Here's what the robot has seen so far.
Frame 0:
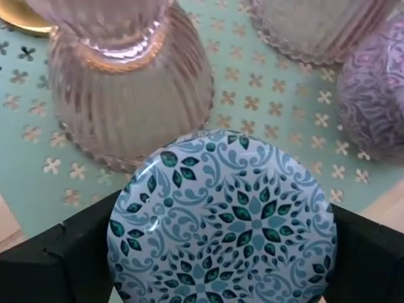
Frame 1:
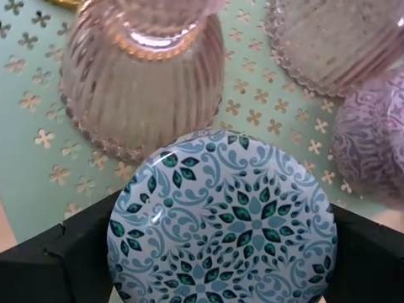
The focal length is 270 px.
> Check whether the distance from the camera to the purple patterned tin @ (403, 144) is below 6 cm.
No.
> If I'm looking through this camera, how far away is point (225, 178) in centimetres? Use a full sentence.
The distance between the camera and point (225, 178) comes out to 7.2 cm.
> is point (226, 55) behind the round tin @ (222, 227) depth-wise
Yes.
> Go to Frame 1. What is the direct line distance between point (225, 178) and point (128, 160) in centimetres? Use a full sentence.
The segment joining point (225, 178) and point (128, 160) has a length of 5.3 cm.
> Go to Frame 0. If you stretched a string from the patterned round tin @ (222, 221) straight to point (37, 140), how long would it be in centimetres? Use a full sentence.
In the real scene, the patterned round tin @ (222, 221) and point (37, 140) are separated by 8.7 cm, point to point.
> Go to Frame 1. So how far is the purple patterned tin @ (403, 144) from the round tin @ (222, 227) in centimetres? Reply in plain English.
Straight-line distance, the purple patterned tin @ (403, 144) to the round tin @ (222, 227): 7.1 cm.
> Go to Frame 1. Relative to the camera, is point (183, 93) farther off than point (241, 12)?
No.
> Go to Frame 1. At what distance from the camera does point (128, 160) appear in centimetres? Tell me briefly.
Point (128, 160) lies at roughly 11.0 cm from the camera.
